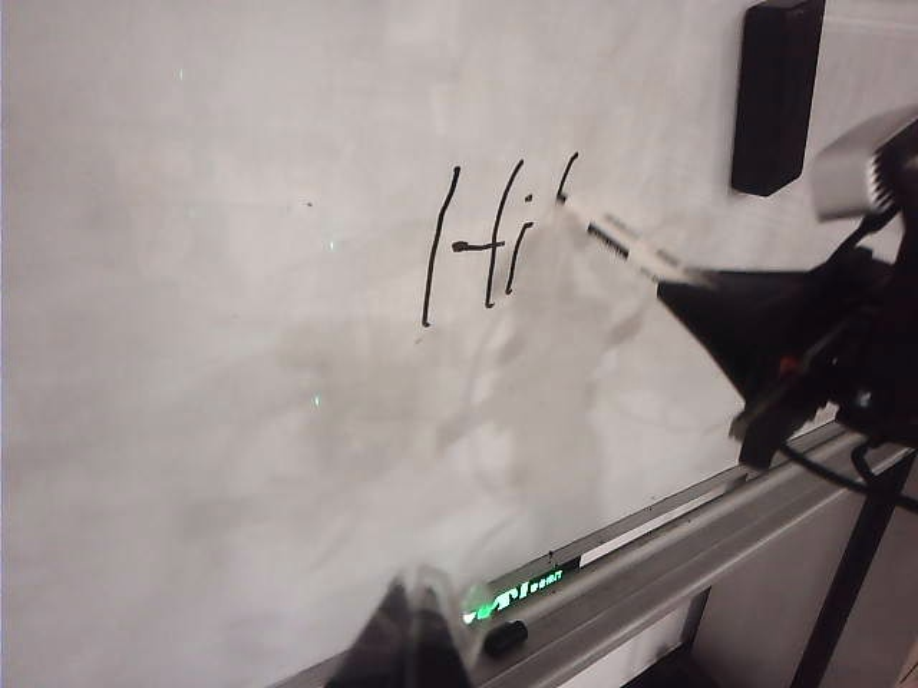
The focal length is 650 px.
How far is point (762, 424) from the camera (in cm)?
24.1
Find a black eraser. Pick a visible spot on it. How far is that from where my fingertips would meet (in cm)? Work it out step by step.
Where the fingertips would meet: at (407, 606), depth ≈ 9.5 cm
Black eraser: at (782, 29), depth ≈ 39.2 cm
Forward = object depth − fingertip depth = 39.2 − 9.5 = 29.7 cm
Right of the fingertips ≈ 19.6 cm
Down from the fingertips ≈ -22.8 cm
Distance = √(forward² + right² + down²) = √(29.7² + 19.6² + (-22.8)²) = 42.3 cm
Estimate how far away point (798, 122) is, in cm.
43.5
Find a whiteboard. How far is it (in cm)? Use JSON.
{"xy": [244, 436], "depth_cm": 31.0}
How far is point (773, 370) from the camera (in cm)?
26.8
